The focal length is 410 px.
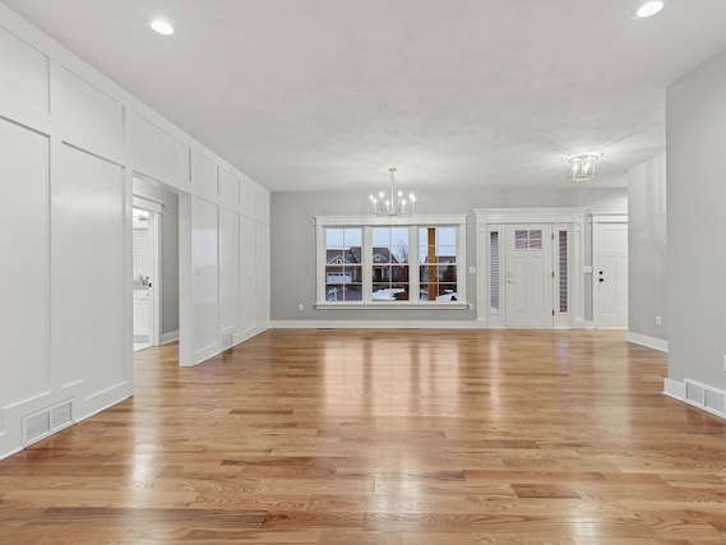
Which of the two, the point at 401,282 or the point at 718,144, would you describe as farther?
the point at 401,282

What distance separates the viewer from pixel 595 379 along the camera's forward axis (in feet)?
13.1

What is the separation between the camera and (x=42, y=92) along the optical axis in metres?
2.60

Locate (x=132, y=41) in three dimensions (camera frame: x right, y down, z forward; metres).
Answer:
(-1.53, -1.53, 2.74)

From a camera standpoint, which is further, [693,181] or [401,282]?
[401,282]

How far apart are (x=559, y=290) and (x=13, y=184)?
7.73 m

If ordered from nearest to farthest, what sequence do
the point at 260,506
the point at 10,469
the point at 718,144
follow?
the point at 260,506
the point at 10,469
the point at 718,144

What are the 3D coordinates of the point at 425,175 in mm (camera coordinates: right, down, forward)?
(993, -1537, 6505)

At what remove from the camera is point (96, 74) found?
309 cm

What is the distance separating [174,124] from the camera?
424 centimetres

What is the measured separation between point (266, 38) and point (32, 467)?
112 inches

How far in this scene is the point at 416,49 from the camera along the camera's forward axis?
9.24ft

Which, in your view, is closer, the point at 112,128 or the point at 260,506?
the point at 260,506

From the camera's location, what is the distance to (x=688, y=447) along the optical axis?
94.4 inches

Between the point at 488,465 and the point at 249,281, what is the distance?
205 inches

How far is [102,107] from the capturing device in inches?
124

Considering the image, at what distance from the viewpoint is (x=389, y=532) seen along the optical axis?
163 centimetres

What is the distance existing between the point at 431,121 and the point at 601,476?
3364 mm

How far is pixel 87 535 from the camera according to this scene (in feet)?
5.38

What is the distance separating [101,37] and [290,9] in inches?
51.4

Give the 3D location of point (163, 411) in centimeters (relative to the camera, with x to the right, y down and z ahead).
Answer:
(-151, 105, 314)

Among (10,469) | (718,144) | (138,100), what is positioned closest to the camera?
(10,469)

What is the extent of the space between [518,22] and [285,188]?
5.46m
